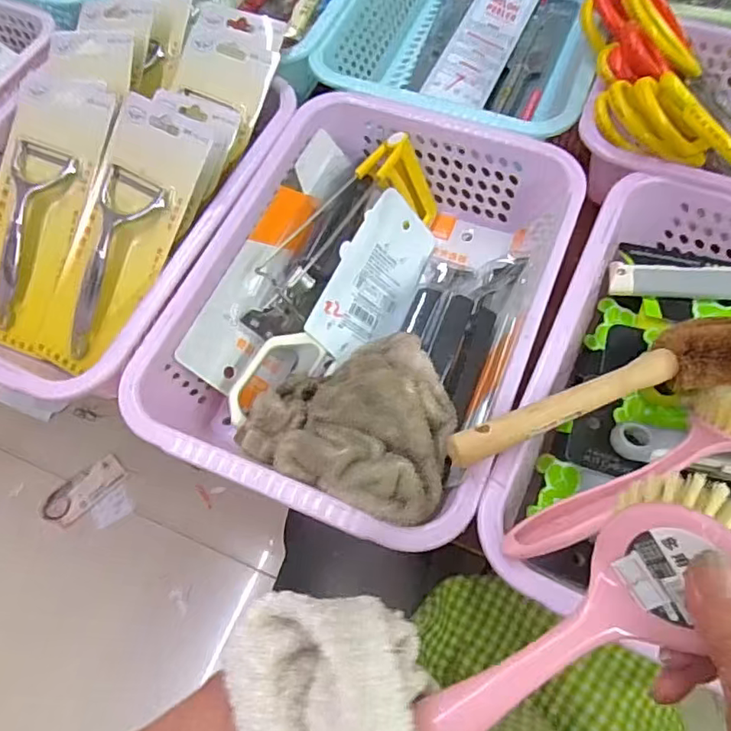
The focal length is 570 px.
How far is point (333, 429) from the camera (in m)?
0.347
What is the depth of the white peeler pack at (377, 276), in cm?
47.6
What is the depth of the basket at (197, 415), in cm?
44.5
